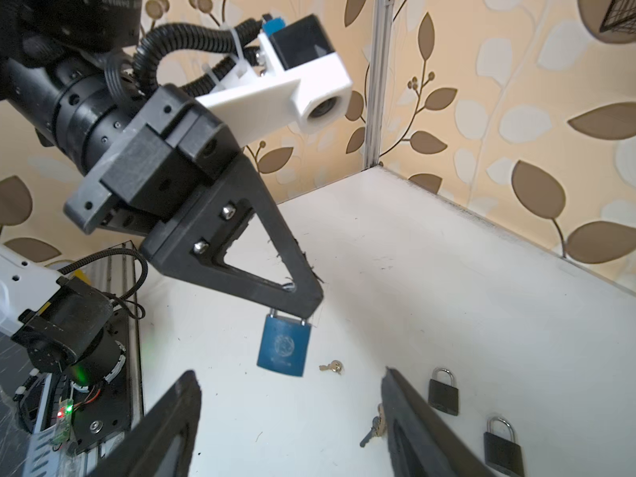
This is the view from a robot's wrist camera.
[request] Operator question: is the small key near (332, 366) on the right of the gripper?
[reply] yes
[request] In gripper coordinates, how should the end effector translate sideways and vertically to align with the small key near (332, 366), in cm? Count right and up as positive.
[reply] (6.0, -23.8)
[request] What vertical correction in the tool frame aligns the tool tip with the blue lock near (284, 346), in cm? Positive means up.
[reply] -2.2
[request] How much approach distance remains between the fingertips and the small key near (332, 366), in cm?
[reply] 19.2
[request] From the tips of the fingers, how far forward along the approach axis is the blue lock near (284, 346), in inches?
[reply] 1.4
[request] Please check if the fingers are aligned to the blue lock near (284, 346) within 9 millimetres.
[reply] no
